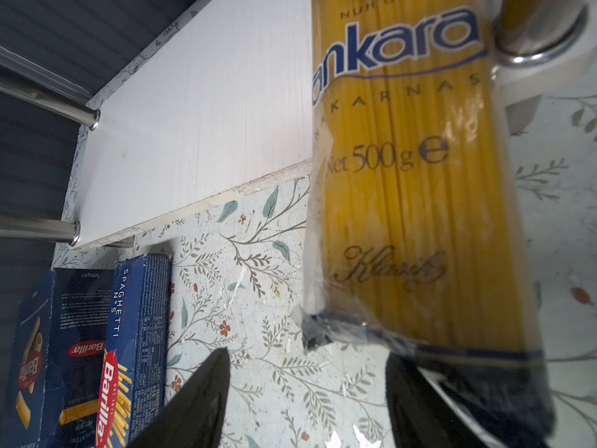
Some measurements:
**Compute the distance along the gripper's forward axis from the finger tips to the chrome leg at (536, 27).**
4.6 cm forward.

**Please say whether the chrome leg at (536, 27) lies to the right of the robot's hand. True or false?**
true

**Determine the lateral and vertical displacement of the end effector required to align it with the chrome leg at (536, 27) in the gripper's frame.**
8.3 cm right / 10.4 cm up.

